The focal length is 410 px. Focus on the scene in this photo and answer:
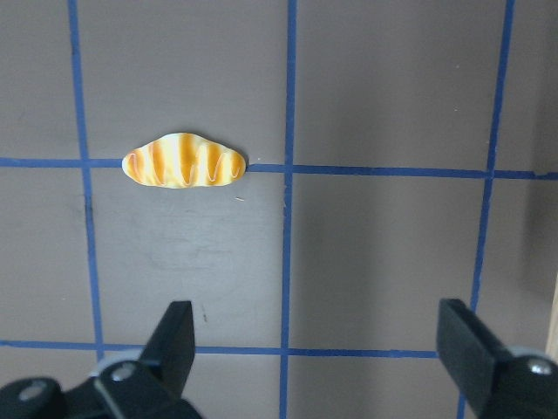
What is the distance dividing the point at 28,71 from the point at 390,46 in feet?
1.296

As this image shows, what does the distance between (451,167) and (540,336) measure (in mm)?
254

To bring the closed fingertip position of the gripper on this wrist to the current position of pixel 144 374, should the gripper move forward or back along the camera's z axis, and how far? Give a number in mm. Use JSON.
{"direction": "back", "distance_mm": 62}

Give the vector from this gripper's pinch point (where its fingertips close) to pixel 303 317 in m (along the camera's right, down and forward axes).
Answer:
(0.011, 0.098, 0.351)

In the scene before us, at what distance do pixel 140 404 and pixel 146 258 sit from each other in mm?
434

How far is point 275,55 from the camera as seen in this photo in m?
0.443

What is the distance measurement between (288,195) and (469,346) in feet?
1.201

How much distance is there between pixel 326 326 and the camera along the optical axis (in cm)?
51.3

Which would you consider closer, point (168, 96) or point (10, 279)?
point (168, 96)

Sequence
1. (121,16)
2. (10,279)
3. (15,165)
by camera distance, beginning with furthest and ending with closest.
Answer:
1. (10,279)
2. (15,165)
3. (121,16)

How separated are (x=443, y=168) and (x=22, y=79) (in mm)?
481

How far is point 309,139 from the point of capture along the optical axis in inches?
18.23

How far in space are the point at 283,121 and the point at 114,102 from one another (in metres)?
0.189

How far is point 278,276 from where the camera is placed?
49.9cm

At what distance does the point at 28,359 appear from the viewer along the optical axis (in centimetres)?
51.9

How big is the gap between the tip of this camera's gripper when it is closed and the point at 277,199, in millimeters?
323

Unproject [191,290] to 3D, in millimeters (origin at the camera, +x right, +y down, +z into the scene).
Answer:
(-117, 101, 502)

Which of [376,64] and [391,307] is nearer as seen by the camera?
[376,64]

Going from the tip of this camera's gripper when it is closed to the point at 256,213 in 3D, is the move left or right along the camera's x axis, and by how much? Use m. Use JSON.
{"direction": "left", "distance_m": 0.046}

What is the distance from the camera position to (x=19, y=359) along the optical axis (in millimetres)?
519

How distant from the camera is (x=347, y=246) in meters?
0.491

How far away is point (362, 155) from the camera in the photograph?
468 mm

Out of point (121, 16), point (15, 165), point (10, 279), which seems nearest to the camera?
point (121, 16)

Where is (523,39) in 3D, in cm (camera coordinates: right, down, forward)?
(25.9, -18.3, 44.3)

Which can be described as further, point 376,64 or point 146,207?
point 146,207

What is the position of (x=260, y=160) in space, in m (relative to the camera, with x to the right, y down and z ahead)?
(-0.030, -0.055, 0.468)

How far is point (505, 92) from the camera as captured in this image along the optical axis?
0.454 m
